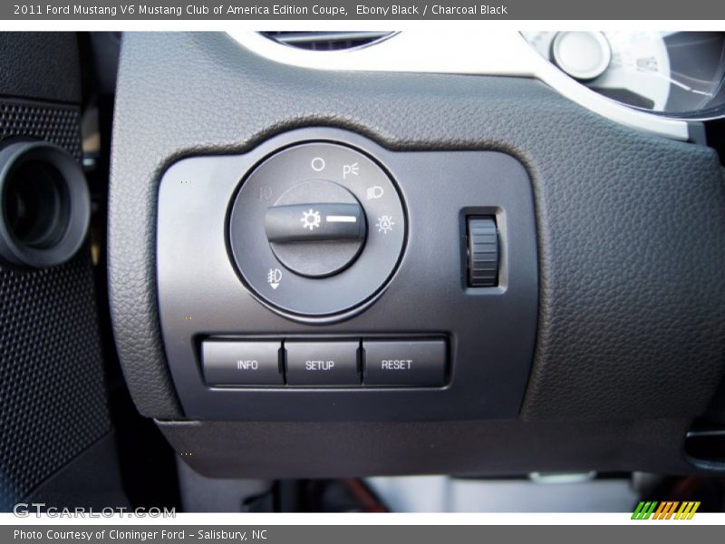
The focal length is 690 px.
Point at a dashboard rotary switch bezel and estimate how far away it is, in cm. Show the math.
Position in the image: (316, 229)
Endpoints: (240, 276), (392, 182)
Apparent size = √((392 − 240)² + (276 − 182)²) = 179 px
Real size ≈ 6.7 cm
Distance = focal length × real size / apparent size = 690 × 6.7 / 179 = 25.8 cm
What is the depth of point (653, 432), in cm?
29.2
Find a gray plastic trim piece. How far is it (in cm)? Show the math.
Position in the image: (388, 314)
Endpoints: (159, 286), (535, 292)
Apparent size = √((535 − 159)² + (292 − 286)²) = 376 px
Real size ≈ 14.2 cm
Distance = focal length × real size / apparent size = 690 × 14.2 / 376 = 26.1 cm
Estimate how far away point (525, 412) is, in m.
0.276
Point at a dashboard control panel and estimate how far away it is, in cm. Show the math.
Position in the image: (346, 280)
Endpoints: (159, 275), (536, 288)
Apparent size = √((536 − 159)² + (288 − 275)²) = 377 px
Real size ≈ 14.3 cm
Distance = focal length × real size / apparent size = 690 × 14.3 / 377 = 26.2 cm
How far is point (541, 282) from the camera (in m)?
0.258
